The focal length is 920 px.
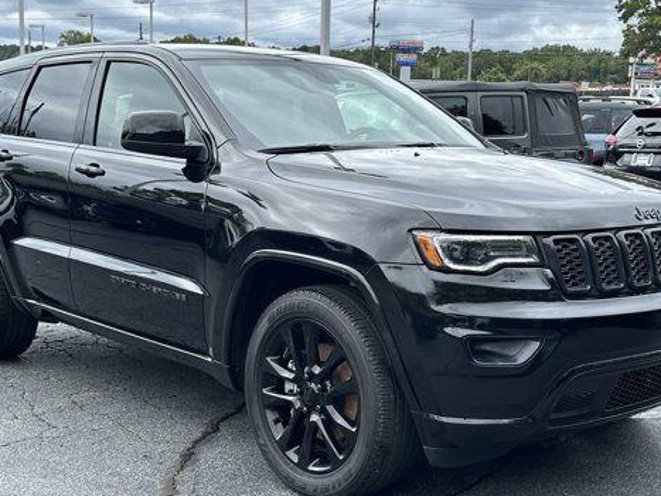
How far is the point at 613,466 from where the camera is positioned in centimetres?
391

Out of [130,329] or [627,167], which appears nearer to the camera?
[130,329]

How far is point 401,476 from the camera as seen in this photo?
343 cm

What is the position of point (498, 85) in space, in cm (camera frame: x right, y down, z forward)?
(210, -202, 1155)

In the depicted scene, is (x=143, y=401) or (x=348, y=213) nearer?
(x=348, y=213)

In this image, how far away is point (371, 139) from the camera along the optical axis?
14.4 feet

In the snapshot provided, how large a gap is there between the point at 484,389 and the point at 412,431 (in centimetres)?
38

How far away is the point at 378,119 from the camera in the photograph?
465 centimetres

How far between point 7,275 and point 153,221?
156 cm

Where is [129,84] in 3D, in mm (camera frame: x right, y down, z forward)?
(-1004, -816, 4605)

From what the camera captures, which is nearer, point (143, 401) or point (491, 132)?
point (143, 401)

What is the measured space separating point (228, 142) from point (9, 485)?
1.67 metres

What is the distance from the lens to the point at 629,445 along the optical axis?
4143mm

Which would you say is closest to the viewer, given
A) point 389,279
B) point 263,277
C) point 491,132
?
point 389,279

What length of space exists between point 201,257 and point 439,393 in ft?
4.20

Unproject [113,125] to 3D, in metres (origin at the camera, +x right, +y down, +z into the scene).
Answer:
(-1.09, -0.62, 4.63)

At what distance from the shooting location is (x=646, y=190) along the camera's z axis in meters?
3.69

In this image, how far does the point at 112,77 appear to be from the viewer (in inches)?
186

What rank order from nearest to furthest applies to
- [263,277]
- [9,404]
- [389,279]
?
[389,279] → [263,277] → [9,404]

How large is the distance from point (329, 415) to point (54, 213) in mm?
2059

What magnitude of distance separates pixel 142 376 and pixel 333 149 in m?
2.01

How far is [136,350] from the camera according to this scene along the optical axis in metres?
5.84

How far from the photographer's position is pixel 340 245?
3301 millimetres
